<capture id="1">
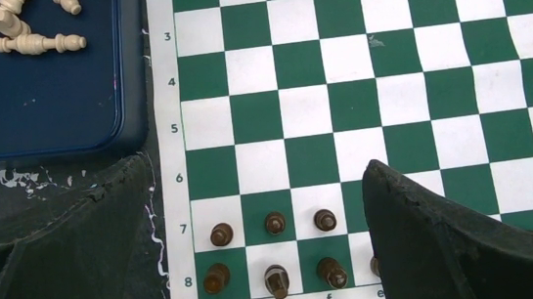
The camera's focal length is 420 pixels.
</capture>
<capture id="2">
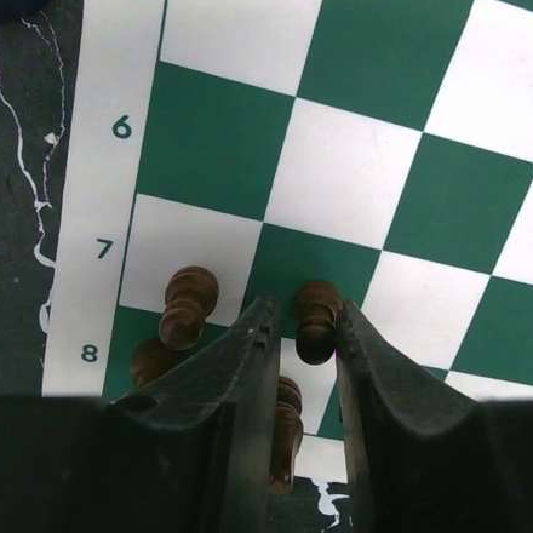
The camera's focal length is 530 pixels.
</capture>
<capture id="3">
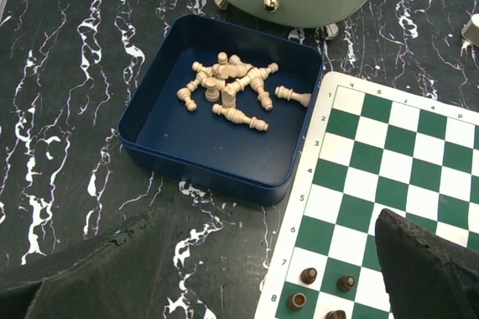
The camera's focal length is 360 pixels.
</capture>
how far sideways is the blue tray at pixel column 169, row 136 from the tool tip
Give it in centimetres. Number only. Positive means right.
-12.2
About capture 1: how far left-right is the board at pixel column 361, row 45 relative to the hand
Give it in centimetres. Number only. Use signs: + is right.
8.2
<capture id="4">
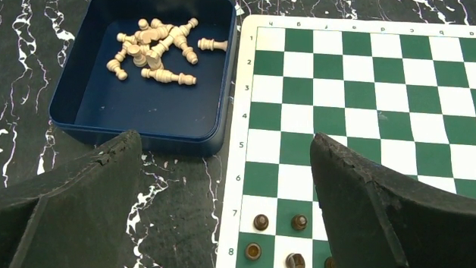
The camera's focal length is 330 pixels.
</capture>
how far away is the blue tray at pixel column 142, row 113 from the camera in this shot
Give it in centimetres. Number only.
39.5
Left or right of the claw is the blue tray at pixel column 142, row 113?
left
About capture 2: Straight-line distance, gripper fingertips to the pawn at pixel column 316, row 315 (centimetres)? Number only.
0.4
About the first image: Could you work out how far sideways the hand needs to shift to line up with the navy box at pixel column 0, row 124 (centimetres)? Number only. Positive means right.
-19.6
